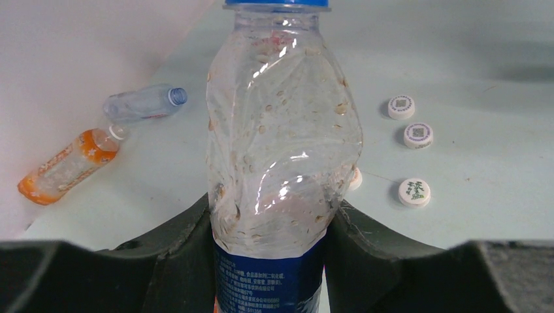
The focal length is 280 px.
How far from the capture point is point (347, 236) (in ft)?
0.269

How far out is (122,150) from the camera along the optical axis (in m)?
0.530

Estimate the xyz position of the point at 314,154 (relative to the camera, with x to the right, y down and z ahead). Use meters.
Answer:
(0.011, -0.001, 0.087)

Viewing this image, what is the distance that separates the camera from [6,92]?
47.0 cm

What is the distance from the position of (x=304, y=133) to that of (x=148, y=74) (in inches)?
26.19

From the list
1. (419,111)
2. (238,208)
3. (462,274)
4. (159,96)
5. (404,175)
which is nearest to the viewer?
(462,274)

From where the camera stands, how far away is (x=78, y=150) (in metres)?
0.484

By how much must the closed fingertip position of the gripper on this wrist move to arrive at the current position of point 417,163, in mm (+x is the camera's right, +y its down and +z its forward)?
(153, -11, 155)

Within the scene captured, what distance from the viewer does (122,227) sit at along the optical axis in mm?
428

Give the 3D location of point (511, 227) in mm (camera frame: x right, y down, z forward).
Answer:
(205, 62, 244)

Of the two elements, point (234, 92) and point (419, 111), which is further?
point (419, 111)

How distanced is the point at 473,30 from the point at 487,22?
19 mm

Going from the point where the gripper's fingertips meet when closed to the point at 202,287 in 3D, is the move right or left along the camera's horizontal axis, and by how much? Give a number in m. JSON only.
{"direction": "left", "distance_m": 0.022}

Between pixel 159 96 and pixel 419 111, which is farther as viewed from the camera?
pixel 159 96

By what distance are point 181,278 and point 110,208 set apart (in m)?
0.468

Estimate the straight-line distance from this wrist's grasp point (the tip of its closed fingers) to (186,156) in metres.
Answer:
0.339

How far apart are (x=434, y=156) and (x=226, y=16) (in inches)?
21.78

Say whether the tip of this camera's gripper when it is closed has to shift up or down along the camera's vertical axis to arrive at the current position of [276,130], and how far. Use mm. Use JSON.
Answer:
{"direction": "up", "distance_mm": 26}

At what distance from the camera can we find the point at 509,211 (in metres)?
0.251

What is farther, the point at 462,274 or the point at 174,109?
the point at 174,109

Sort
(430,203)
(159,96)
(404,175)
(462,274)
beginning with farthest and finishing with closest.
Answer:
(159,96), (404,175), (430,203), (462,274)

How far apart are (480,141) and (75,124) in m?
0.676

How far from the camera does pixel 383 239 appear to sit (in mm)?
77

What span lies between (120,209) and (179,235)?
17.25 inches

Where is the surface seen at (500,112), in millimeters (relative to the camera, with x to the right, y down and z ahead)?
(238, -48, 298)

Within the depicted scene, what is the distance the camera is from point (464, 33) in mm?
367

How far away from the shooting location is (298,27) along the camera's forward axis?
0.254 ft
